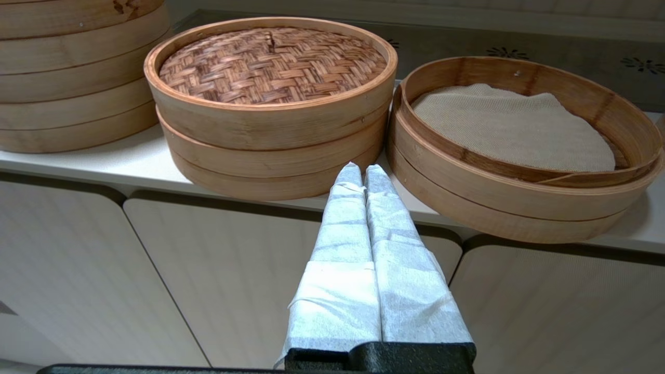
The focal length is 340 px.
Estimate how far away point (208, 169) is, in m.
0.317
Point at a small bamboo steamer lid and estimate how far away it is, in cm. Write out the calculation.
Location: (289, 125)
Opposite edges: (149, 83), (393, 83)
Span in the image = 393 - 149 = 244 px
True span ≈ 21.9 cm
Distance = focal length * true span / span in the image = 340 * 21.9 / 244 = 30.5 cm
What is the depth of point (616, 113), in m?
0.368
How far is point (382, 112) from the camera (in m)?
0.341
